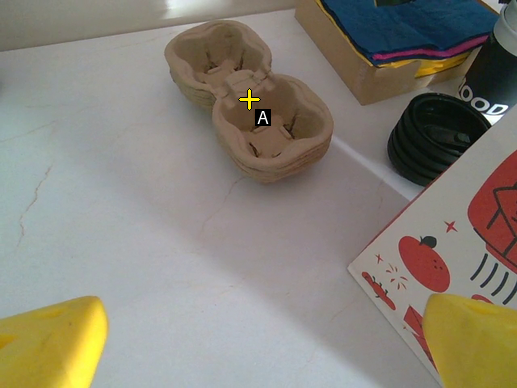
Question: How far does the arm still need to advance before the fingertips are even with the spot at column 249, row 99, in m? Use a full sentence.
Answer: Measured along the approach axis, the fingertips are short of the spot at column 249, row 99 by 0.265m.

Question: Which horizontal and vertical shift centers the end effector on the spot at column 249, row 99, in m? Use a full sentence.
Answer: The planar move that aligns the end effector with the spot at column 249, row 99 is 0.014m to the left and 0.018m up.

